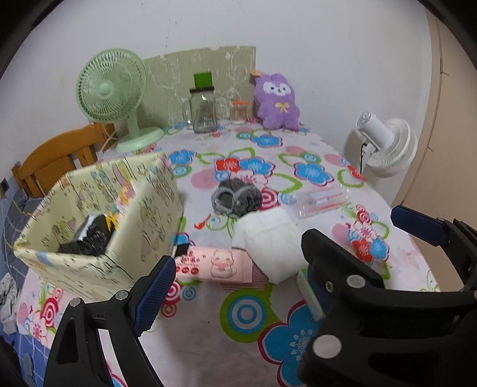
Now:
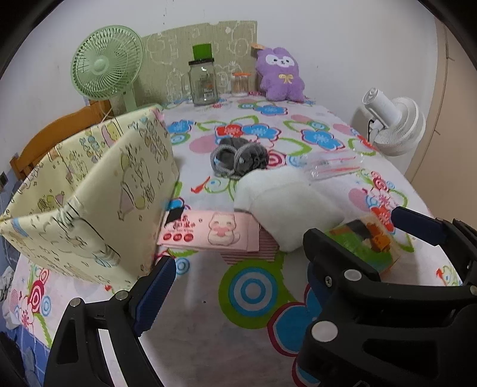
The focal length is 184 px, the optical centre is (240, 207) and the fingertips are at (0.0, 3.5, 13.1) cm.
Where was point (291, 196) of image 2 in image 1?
[280, 237]
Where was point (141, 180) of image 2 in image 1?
[155, 225]
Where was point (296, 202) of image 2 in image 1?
[284, 243]
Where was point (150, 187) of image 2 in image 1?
[162, 229]
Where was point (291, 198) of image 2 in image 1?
[280, 239]
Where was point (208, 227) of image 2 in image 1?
[211, 262]
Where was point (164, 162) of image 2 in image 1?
[171, 204]
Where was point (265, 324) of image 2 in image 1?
[256, 339]
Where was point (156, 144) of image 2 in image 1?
[165, 189]
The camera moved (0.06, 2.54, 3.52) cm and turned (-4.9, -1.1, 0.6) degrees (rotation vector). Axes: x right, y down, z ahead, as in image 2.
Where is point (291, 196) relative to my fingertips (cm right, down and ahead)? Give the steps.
Same point in image 1: (280, 237)
Lens distortion: small
With the camera's turn undone = (280, 237) rotated by (4.9, 1.1, -0.6) degrees = (284, 221)
Parallax in y = 221 - 196 = 25 px
Pixels from centre = 221 - 207 = 14 px
Depth = (focal length * move down - pixels from centre * move ahead) / parallax = (184 * 2.54 - 14 * 3.52) / 25 = (467.36 - 49.28) / 25 = 418.08 / 25 = 16.7 cm
Right of the camera: about 4.8 cm
Down from the camera: about -1.1 cm
Offset = (right, down, depth) - fingertips = (4.8, -1.1, 16.7) - (0.0, 3.5, 13.1) = (4.8, -4.6, 3.6) cm
Between the fingers? no
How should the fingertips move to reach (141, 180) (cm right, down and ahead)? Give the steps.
Same point in image 1: (155, 225)
Lens distortion: too large to triangulate
Estimated depth: about 12.9 cm
Right of the camera: about -7.8 cm
Down from the camera: about -2.2 cm
Offset = (right, down, depth) - fingertips = (-7.8, -2.2, 12.9) - (0.0, 3.5, 13.1) = (-7.8, -5.7, -0.2) cm
Between the fingers? no
